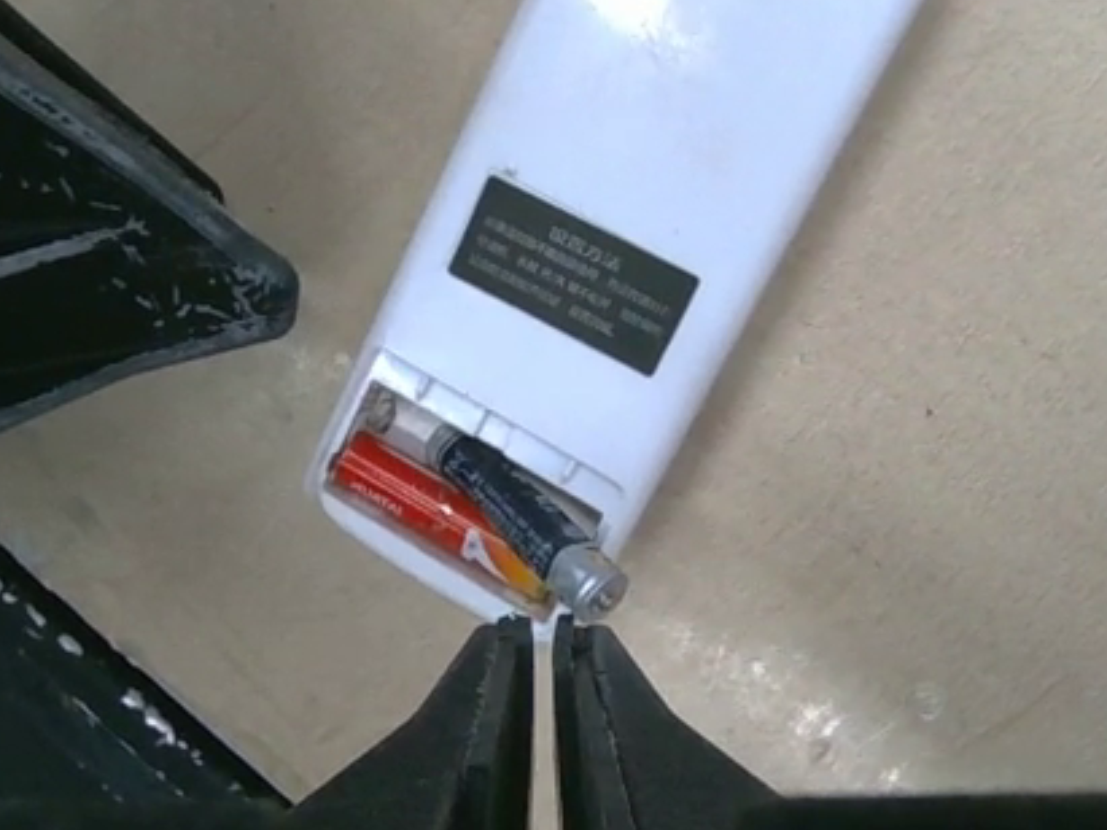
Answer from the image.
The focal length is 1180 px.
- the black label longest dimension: 4 centimetres.
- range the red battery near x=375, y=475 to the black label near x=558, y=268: 5 centimetres.
